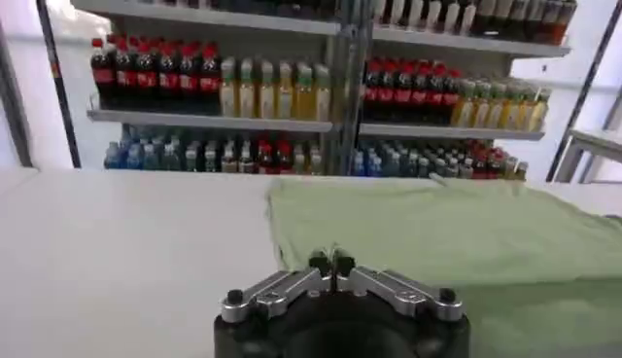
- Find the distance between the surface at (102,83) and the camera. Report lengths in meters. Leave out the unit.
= 1.12
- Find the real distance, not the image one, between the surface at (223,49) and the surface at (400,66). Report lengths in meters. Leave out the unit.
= 0.77
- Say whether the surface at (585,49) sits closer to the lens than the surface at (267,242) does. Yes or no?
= No.
